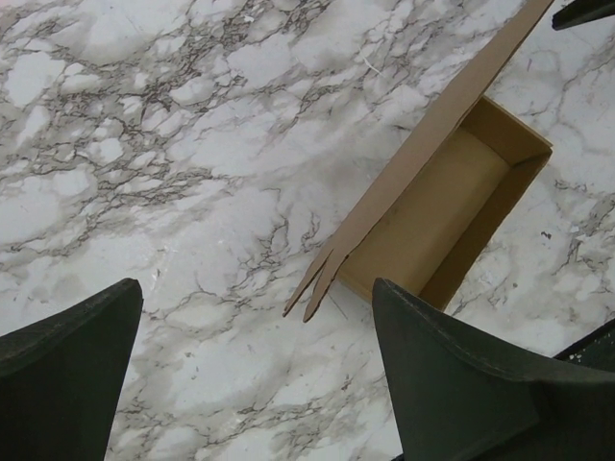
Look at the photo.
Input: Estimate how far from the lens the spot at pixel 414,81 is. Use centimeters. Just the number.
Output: 38.3
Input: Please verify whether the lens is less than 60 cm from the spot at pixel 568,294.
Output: Yes.
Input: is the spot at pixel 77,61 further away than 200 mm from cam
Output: Yes.
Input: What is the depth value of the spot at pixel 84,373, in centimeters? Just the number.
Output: 9.9
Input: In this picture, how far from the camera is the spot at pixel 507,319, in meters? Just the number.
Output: 0.375
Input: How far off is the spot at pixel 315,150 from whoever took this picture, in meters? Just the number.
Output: 0.371
